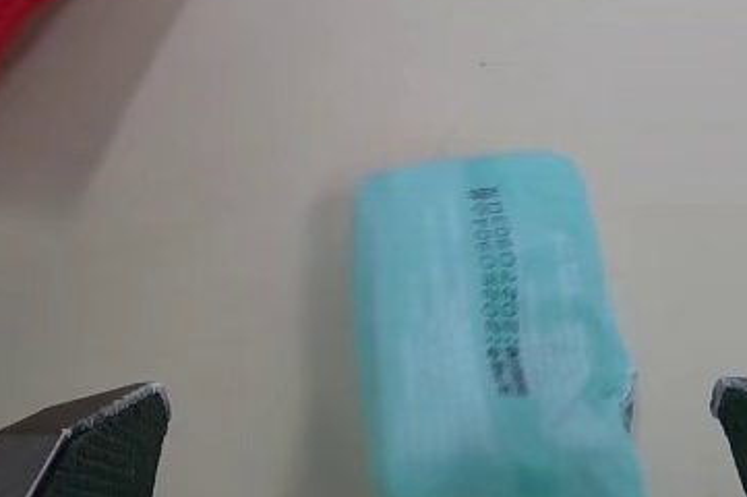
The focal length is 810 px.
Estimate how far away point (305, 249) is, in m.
0.171
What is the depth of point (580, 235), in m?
0.159
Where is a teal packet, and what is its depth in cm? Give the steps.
Pixel: (493, 361)
Endpoints: (363, 396), (633, 372)
Apparent span = √((633 - 363)² + (396 - 372)²) = 271 px
Actual span ≈ 4.9 cm
Depth = focal length × actual span / apparent span = 810 × 4.9 / 271 = 14.6 cm
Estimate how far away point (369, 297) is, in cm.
14.7
